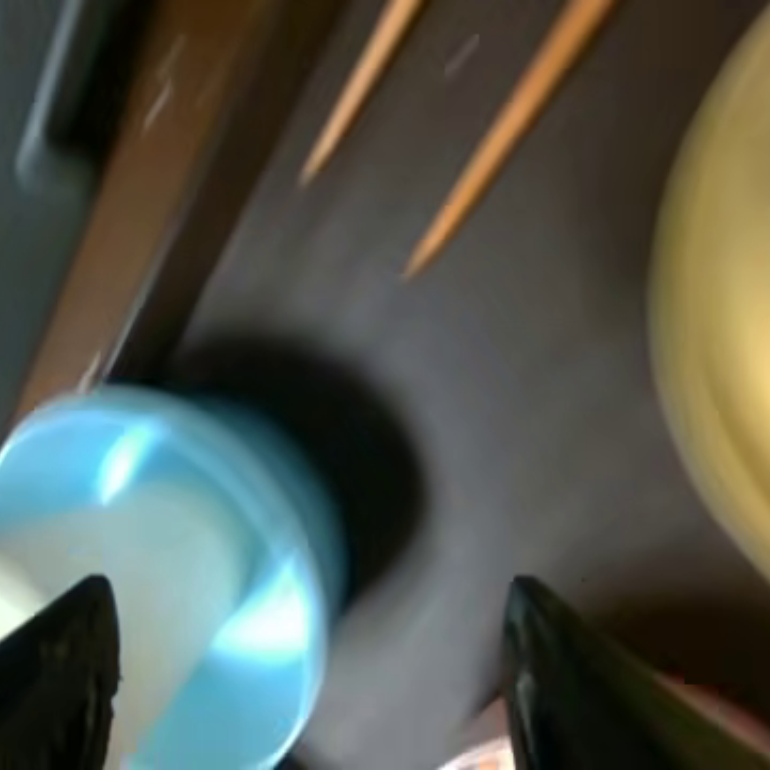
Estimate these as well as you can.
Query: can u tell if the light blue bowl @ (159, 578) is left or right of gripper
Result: left
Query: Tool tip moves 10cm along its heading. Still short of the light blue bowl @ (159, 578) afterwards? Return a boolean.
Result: false
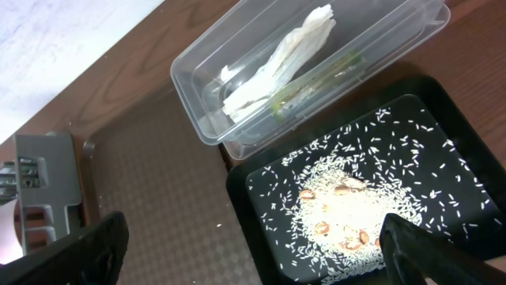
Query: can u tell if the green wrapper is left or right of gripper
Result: right
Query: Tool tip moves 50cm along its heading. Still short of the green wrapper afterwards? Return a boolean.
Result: false
